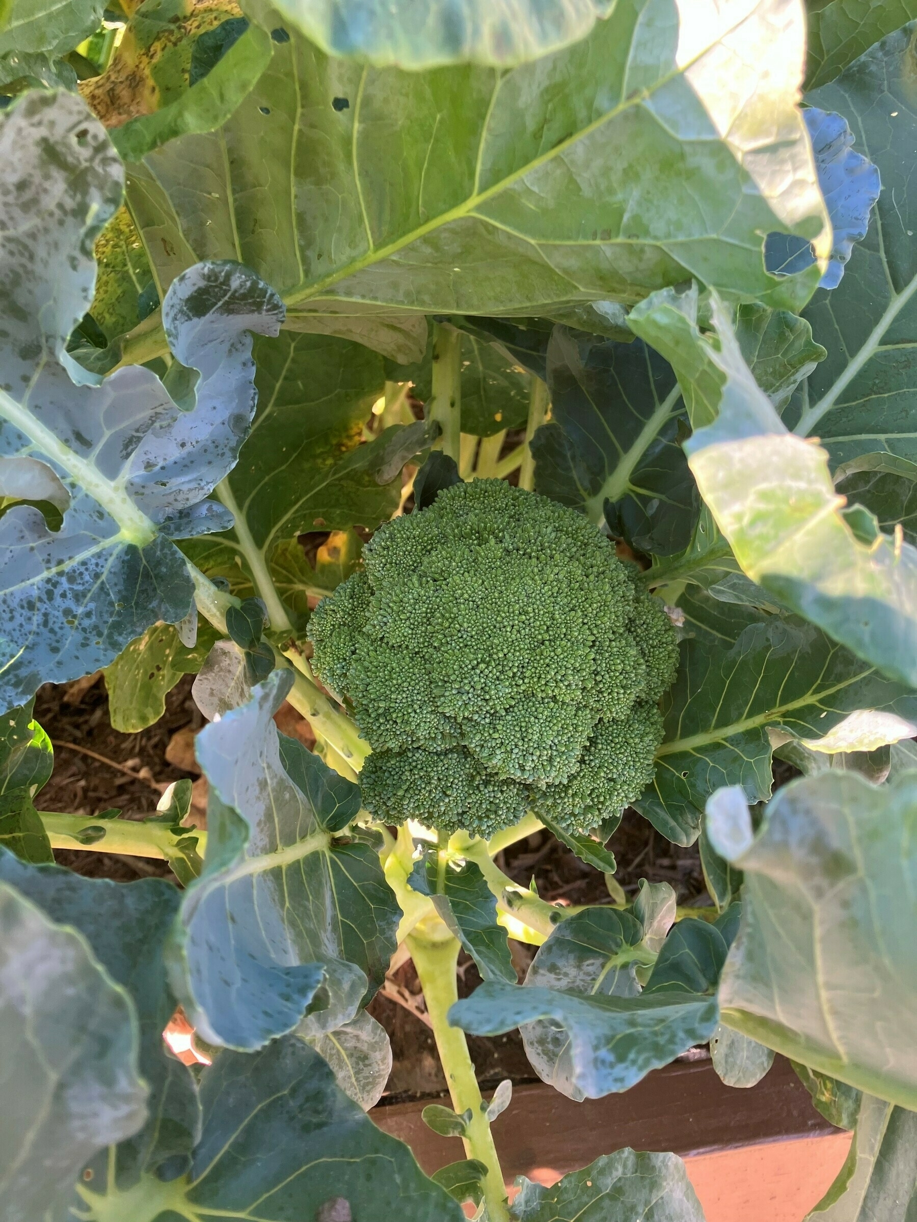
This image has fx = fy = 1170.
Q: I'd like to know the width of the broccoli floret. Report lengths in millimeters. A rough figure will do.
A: 145 mm
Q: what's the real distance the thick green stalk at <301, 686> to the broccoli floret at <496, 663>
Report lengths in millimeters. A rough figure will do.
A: 111 mm
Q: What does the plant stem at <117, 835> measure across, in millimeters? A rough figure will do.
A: 15 mm
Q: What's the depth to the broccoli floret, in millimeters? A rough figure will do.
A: 462 mm
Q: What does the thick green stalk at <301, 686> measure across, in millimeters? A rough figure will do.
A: 16 mm
